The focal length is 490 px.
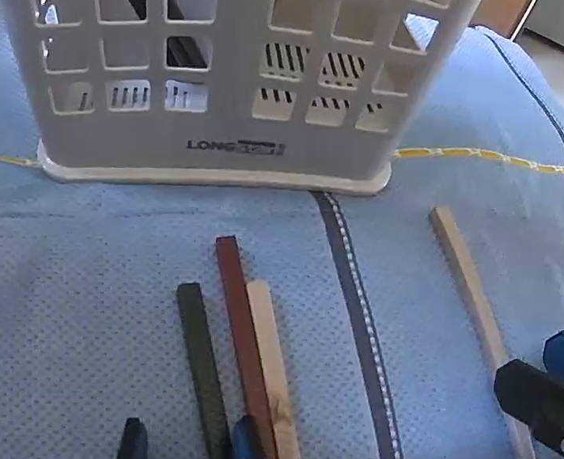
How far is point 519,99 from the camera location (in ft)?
0.86

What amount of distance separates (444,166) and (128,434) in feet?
0.56

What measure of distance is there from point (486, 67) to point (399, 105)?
0.16 metres

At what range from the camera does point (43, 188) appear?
155 millimetres

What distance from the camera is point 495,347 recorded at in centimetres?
16.0

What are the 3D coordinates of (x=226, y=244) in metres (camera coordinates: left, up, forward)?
(0.018, -0.005, 0.157)

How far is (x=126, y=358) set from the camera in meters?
0.13

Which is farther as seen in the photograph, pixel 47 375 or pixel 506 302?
pixel 506 302

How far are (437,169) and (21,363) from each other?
17.8cm

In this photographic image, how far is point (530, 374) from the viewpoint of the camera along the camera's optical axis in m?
0.13

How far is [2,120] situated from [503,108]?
248 millimetres

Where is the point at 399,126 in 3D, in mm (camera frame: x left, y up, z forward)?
(-41, 37, 164)

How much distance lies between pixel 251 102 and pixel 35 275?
0.284 feet

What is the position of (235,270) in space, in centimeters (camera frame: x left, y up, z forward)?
(1.5, -1.3, 15.2)

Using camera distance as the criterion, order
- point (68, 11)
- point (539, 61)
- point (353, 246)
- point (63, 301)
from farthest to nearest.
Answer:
point (539, 61) → point (353, 246) → point (63, 301) → point (68, 11)

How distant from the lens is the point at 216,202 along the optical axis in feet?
0.55

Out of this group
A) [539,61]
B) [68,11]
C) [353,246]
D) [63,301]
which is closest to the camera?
[68,11]

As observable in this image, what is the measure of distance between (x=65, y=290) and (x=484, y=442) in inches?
5.69

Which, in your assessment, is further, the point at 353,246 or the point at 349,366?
the point at 353,246

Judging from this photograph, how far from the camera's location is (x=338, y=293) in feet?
0.52

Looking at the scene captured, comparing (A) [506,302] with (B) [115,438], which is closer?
(B) [115,438]

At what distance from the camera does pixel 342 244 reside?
0.17m

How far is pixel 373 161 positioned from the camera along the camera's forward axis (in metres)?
0.18
